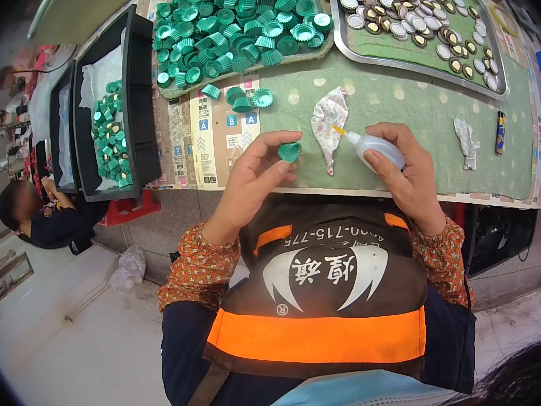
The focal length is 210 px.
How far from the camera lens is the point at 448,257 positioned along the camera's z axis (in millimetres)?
202

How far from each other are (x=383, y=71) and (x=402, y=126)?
0.126 meters

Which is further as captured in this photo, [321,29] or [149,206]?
[149,206]

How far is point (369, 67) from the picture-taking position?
24.0cm

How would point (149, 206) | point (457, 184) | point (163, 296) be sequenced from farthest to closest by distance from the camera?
1. point (149, 206)
2. point (163, 296)
3. point (457, 184)

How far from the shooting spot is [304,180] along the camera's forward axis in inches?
13.06

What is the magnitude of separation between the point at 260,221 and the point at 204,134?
21.9cm

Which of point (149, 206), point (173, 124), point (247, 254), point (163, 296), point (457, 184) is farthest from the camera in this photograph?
point (149, 206)

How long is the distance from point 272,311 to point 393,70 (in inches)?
15.01

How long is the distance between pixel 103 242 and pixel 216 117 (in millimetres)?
2742

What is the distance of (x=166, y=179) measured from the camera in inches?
16.48

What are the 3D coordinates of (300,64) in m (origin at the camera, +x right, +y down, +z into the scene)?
(0.045, -0.214, 0.270)

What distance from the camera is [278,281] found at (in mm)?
251

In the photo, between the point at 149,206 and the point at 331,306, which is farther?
the point at 149,206

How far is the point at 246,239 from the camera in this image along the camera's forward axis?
512 millimetres

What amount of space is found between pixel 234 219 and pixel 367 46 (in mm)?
327

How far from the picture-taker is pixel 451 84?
0.197m

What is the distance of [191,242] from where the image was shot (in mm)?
302

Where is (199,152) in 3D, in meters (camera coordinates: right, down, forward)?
(-0.133, -0.096, 0.370)

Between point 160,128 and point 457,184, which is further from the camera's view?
point 160,128

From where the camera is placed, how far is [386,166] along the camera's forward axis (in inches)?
8.24

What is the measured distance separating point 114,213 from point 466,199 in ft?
5.126

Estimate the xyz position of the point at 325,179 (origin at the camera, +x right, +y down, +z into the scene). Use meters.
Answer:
(0.087, -0.037, 0.322)
